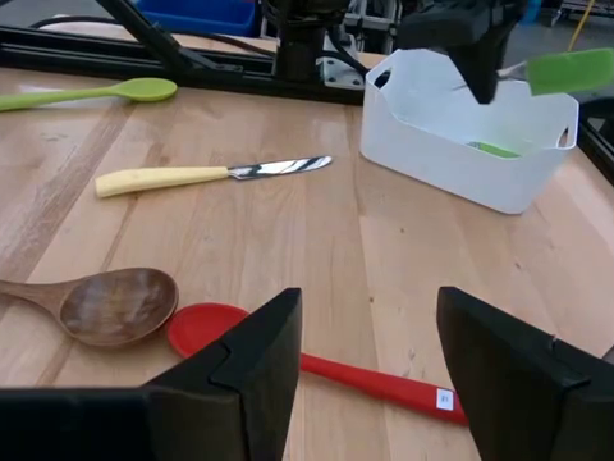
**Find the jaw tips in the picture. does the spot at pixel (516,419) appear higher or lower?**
The spot at pixel (516,419) is lower in the picture.

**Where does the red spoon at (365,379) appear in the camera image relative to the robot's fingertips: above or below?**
The red spoon at (365,379) appears below the robot's fingertips in the camera image.

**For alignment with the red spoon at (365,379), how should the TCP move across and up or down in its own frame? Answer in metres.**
Move the gripper 0.011 metres right and 0.112 metres down.

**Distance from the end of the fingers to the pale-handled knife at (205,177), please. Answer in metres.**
I estimate 0.295 metres.

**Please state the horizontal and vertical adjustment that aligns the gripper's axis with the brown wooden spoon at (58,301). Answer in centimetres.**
Move 17.8 centimetres left and 7.3 centimetres down.

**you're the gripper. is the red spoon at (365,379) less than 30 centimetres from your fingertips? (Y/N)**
Y

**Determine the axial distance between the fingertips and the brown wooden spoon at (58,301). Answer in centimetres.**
Approximately 12.7 centimetres.

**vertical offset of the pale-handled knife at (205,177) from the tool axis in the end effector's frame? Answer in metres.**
It's 0.028 metres down in the gripper's frame.

